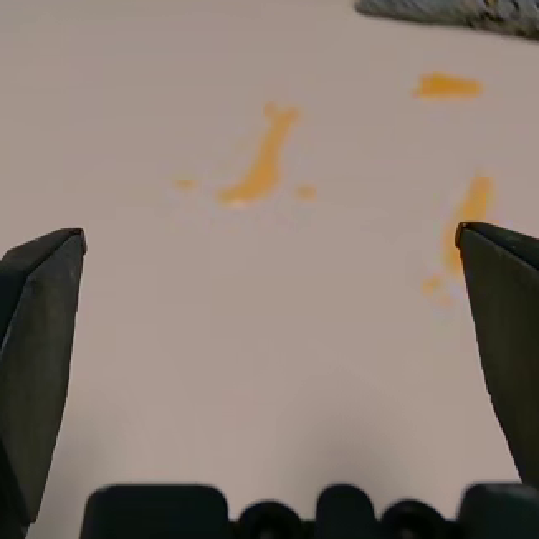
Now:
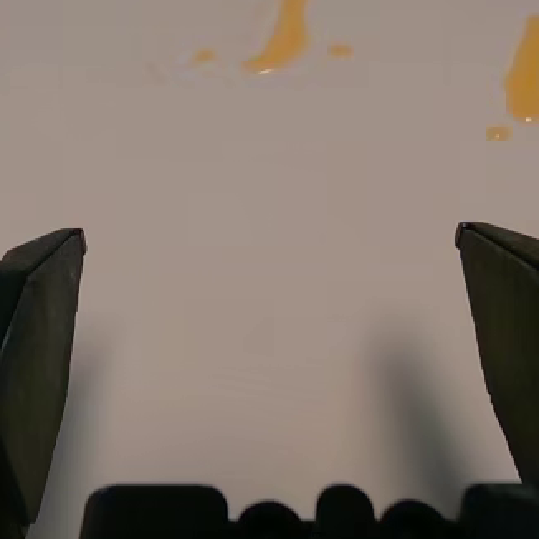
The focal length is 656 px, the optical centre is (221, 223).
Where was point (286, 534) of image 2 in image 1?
on the gripper
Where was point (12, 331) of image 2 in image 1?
on the gripper
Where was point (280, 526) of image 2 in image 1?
on the gripper
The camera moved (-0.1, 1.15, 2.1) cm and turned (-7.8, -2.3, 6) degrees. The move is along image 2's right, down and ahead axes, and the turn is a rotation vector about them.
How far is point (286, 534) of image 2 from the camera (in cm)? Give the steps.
In image 1: it moves with the camera, so can't triangulate
Estimated depth ≈ 6.1 cm
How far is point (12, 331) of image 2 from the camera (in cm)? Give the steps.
In image 1: it moves with the camera, so can't triangulate
Estimated depth ≈ 8.8 cm
